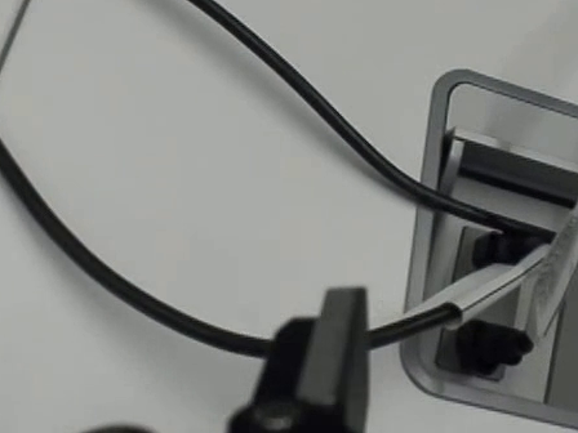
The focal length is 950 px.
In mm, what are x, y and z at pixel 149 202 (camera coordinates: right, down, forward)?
(-52, -5, 375)

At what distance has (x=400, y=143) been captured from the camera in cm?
41.1

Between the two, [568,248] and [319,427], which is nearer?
[319,427]

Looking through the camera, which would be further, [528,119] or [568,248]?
[528,119]

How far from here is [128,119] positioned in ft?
1.278

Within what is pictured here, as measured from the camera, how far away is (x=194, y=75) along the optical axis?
404mm

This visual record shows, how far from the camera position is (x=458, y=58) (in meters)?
0.437

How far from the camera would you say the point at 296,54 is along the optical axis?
1.374ft

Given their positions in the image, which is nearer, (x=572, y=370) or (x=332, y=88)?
(x=572, y=370)

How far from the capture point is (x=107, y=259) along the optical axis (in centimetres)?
36.1

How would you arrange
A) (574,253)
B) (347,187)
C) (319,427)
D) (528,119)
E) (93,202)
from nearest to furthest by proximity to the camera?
(319,427) < (574,253) < (93,202) < (347,187) < (528,119)

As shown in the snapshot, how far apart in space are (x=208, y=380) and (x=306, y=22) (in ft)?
0.556

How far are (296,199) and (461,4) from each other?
140 millimetres

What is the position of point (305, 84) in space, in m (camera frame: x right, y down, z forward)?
(0.007, -0.055, 0.394)

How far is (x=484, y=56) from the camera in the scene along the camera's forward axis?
442 millimetres

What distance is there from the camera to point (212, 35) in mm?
414

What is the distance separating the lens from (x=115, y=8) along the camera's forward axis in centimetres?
41.0

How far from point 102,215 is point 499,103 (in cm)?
18.2

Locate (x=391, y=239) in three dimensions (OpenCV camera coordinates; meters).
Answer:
(0.042, 0.009, 0.389)

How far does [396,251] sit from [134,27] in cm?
14.3

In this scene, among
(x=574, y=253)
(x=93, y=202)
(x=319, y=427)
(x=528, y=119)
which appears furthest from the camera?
(x=528, y=119)

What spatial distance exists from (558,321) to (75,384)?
19.0 cm

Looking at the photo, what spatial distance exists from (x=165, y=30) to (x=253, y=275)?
0.115 m
